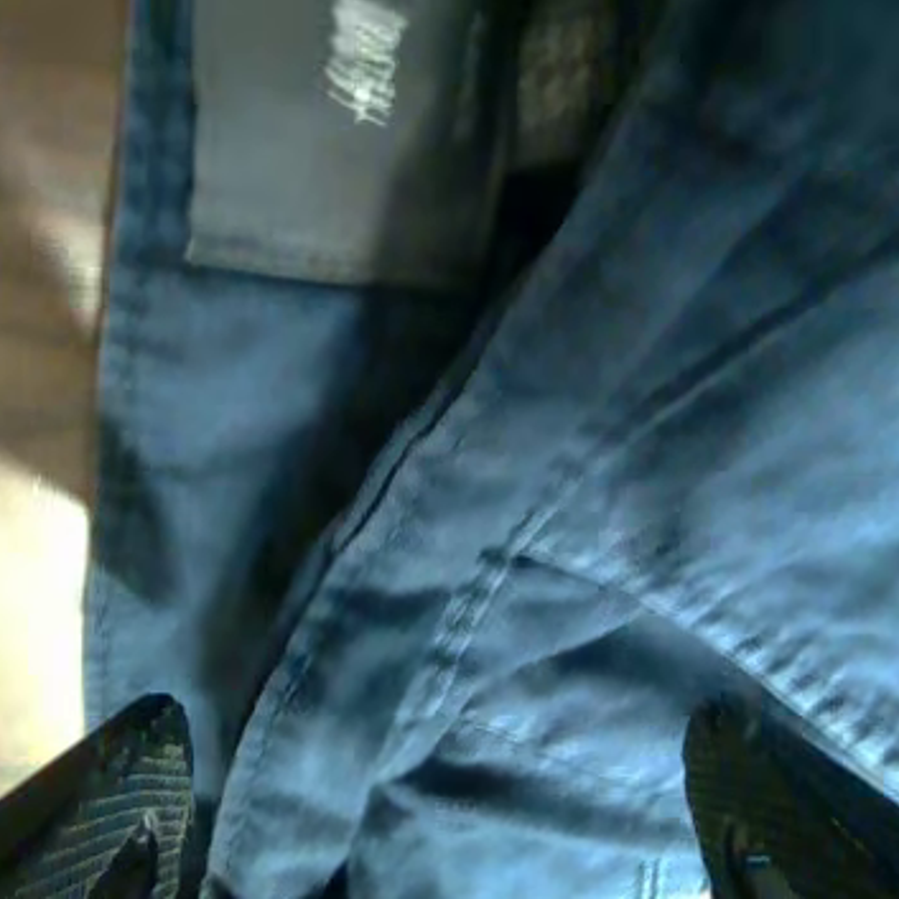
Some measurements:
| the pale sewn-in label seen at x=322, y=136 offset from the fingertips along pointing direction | 0.6 inches |
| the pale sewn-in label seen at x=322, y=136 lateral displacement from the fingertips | 0.4 inches to the left |
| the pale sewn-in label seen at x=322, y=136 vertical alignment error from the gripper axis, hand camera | 2.5 inches up |
